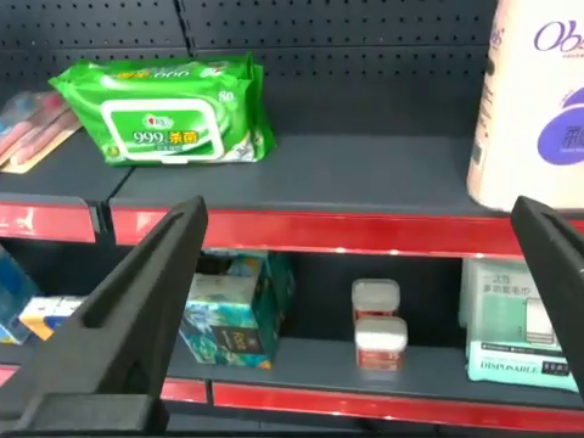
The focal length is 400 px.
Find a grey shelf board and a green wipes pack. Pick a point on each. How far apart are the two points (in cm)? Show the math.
Grey shelf board: at (371, 156), depth: about 44.7 cm
Green wipes pack: at (168, 111), depth: about 39.5 cm
Difference across the image: about 21.0 cm
Depth difference = 44.7 - 39.5 = 5.2 cm
Total distance = sqrt(difference across the image^2 + depth difference^2) = sqrt(21.0^2 + 5.2^2) = 21.6 cm
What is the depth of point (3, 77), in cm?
63.1
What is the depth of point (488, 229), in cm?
37.2
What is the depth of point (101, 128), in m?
0.418
